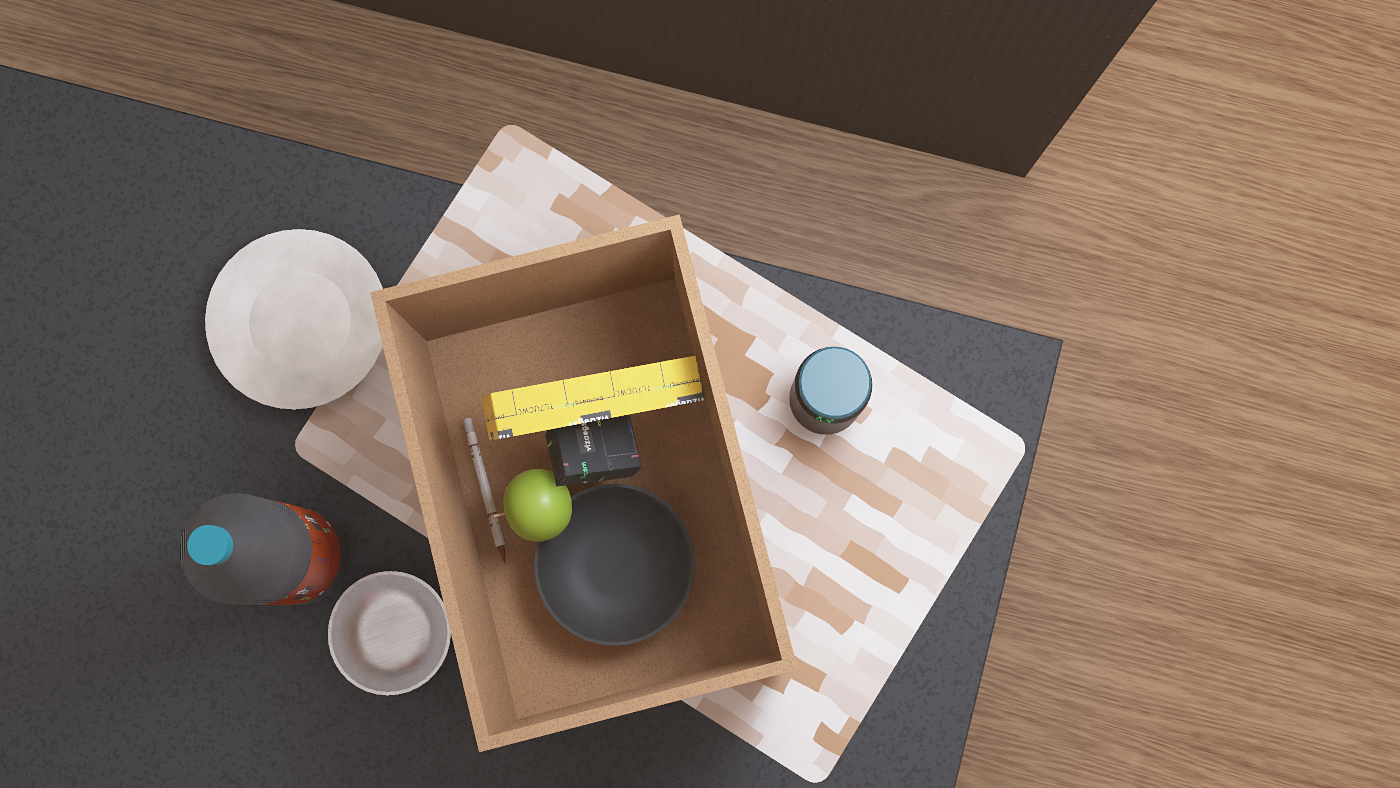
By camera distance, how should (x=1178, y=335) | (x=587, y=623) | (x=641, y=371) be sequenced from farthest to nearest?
(x=1178, y=335), (x=587, y=623), (x=641, y=371)

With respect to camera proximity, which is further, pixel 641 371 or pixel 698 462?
pixel 698 462

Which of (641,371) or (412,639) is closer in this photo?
(641,371)

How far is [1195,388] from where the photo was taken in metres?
2.349

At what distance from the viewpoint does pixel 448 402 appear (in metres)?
1.639

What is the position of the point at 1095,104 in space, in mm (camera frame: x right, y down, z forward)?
(539, -395, 2397)

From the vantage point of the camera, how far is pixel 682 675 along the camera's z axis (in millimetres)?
1608

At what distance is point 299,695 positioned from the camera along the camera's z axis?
1.610 metres

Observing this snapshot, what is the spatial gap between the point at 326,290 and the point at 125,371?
202 mm

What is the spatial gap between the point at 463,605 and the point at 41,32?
138.0 centimetres

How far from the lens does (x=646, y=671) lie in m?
1.609

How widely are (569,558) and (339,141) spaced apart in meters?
0.994

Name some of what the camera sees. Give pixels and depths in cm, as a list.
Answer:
- bottle (262, 552): 136.6 cm
- bowl (389, 633): 161.3 cm

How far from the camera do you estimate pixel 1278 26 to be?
2409mm

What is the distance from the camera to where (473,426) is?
64.42 inches

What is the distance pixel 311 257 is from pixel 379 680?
1.307 ft

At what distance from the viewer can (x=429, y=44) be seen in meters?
2.409

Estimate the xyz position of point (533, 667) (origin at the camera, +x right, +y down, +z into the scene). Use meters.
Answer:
(-0.152, 0.250, 1.609)
